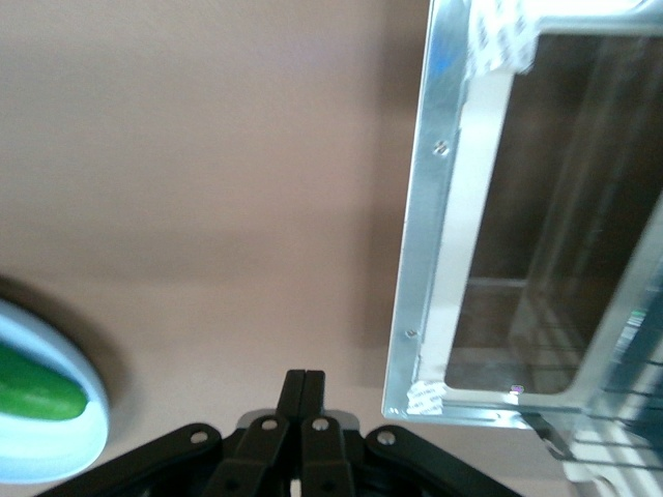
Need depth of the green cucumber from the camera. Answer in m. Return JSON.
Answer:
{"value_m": 0.300}
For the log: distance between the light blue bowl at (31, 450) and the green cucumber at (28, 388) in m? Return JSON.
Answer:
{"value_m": 0.119}
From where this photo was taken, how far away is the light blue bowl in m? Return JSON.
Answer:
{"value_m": 0.369}
